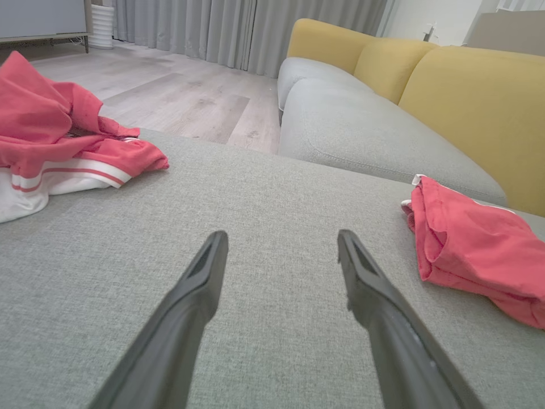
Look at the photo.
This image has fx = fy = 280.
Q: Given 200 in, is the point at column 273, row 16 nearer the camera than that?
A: yes
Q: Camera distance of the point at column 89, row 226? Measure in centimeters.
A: 22.2 cm
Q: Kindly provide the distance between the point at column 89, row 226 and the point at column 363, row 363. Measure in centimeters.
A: 22.7 cm
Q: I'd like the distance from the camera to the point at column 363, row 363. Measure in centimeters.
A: 17.1 cm
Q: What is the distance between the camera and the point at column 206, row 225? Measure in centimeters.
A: 24.7 cm
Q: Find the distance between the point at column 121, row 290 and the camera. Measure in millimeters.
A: 183 mm
